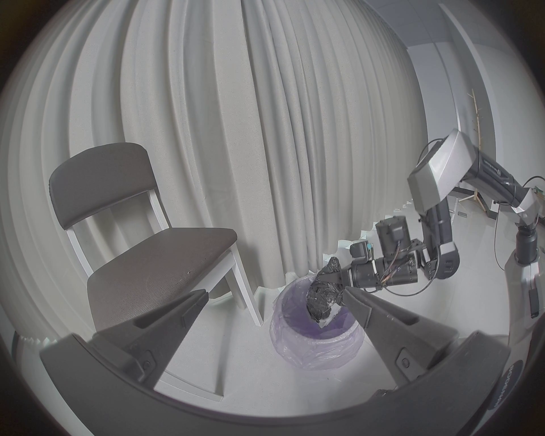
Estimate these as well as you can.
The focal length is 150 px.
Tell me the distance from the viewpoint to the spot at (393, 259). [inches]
Its depth is about 8.0 in.

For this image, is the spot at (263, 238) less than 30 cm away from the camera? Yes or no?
no

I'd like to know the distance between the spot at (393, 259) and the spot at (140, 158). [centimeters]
Around 77.6 cm, point to point.

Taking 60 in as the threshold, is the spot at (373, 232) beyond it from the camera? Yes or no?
no

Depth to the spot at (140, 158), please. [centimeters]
Its depth is about 40.6 cm.

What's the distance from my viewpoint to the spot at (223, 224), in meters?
Estimated at 0.501 m.

